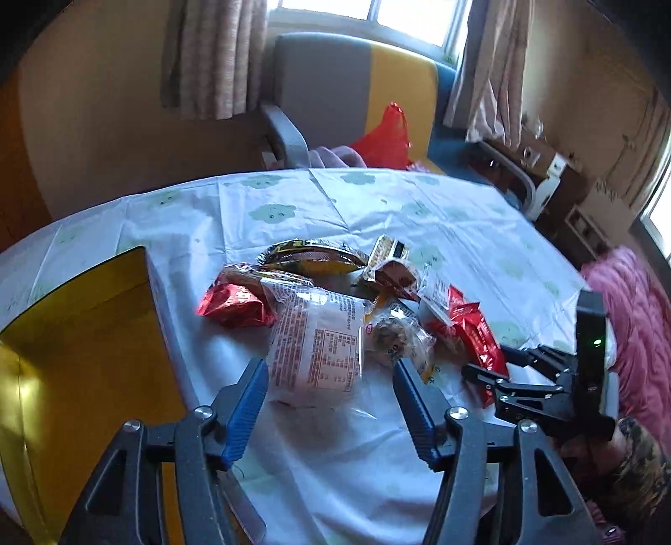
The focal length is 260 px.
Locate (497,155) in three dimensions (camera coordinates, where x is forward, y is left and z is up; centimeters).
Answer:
(106.7, -93.3, 77.1)

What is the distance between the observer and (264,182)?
1.299ft

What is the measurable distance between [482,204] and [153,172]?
56.26 inches

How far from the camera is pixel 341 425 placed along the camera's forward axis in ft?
0.637

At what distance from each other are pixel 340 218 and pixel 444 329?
0.704 ft

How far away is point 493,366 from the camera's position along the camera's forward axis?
0.228 metres

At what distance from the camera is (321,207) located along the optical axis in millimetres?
374

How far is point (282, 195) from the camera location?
381 mm

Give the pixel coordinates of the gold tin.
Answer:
(75, 335)

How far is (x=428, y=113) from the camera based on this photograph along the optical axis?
960mm

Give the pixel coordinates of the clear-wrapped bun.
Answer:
(317, 343)

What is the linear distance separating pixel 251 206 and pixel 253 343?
218 mm

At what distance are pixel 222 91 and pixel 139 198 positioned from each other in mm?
650

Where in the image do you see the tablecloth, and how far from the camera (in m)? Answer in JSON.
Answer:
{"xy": [461, 226], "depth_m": 0.423}

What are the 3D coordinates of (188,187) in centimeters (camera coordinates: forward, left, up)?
(35.8, 23.6, 17.6)

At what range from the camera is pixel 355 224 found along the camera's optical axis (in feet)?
1.192

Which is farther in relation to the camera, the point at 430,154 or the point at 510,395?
the point at 430,154

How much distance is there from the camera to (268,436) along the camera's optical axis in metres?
0.178

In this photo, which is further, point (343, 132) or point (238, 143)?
point (238, 143)

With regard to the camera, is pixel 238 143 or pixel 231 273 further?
pixel 238 143
